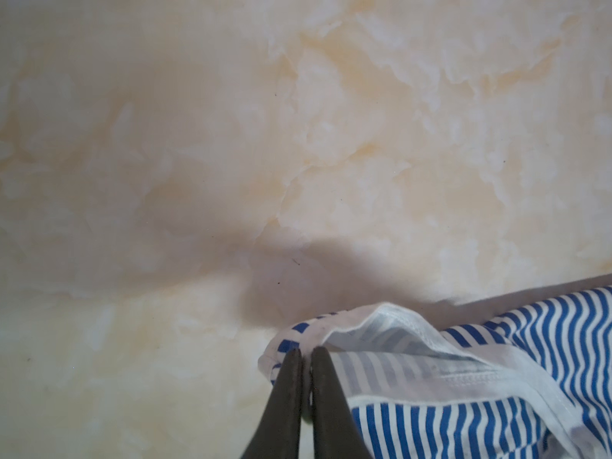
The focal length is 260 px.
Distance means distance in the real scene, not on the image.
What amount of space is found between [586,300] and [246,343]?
8.15 inches

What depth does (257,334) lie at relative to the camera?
0.140 m

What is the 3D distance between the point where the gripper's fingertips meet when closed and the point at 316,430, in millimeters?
32

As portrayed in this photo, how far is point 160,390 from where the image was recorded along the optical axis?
0.136 m

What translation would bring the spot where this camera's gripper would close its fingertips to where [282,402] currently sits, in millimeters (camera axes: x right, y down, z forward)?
(-5, -5, -28)

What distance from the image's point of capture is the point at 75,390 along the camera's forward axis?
129 millimetres

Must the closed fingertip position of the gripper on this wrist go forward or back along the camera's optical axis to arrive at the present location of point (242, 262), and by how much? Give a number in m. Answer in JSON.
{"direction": "forward", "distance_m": 0.038}

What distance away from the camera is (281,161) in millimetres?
132

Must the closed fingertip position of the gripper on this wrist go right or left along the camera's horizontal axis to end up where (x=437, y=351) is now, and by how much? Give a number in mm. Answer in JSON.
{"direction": "right", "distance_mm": 74}

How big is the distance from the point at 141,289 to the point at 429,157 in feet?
0.545

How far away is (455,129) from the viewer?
0.472ft

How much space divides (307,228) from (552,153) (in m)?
0.153

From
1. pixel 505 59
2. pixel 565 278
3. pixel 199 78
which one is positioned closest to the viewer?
pixel 199 78

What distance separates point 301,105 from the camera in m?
0.130

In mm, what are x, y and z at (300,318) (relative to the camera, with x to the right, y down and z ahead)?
(-3, 46, 143)

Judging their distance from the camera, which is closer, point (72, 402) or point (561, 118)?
point (72, 402)

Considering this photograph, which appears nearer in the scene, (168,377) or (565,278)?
(168,377)

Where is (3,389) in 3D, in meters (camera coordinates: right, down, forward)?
(-0.147, 0.073, 0.124)

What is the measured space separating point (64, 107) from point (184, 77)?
55mm

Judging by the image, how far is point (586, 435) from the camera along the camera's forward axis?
0.531 ft

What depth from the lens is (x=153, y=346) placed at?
133 mm

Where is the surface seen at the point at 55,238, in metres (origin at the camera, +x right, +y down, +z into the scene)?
(-0.119, 0.004, 0.120)

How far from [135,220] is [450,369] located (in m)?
0.186

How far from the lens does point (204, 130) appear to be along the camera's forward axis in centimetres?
12.5

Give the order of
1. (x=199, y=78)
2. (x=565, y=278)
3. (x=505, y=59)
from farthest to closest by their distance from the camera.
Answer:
(x=565, y=278) → (x=505, y=59) → (x=199, y=78)

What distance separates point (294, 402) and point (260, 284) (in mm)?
72
